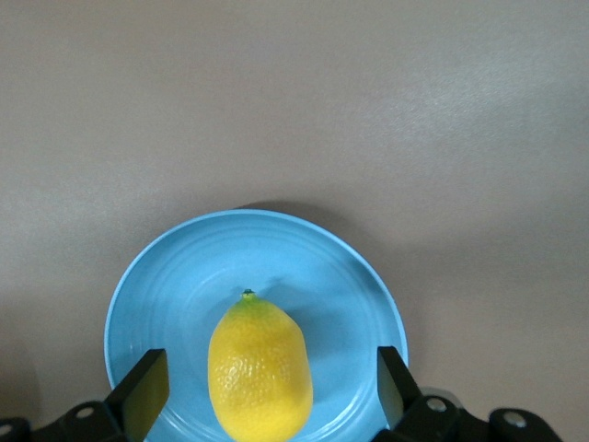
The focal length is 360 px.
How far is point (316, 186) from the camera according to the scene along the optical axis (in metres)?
0.235

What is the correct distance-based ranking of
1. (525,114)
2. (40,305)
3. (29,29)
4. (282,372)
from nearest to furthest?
(282,372), (525,114), (29,29), (40,305)

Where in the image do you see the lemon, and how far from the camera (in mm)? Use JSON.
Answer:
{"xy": [259, 367], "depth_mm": 189}

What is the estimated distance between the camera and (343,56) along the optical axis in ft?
0.727

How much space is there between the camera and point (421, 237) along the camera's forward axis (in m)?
0.233

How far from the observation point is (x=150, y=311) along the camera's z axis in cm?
24.2

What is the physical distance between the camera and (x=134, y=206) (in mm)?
248

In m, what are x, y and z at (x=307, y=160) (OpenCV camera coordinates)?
(0.007, -0.040, 0.233)

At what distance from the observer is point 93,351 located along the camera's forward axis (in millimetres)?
267

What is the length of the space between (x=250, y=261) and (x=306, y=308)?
0.049m

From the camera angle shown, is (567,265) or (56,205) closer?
(567,265)

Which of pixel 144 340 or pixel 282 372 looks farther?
pixel 144 340

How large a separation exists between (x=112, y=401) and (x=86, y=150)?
0.191 metres

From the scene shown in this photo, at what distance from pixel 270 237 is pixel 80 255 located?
14.4 cm

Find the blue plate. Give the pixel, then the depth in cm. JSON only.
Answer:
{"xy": [175, 285], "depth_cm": 24.1}

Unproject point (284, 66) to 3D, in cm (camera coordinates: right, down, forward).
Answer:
(-0.8, -9.9, 22.6)

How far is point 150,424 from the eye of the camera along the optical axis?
5.16 inches

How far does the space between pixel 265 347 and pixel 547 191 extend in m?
0.197

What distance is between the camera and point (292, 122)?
0.230 meters
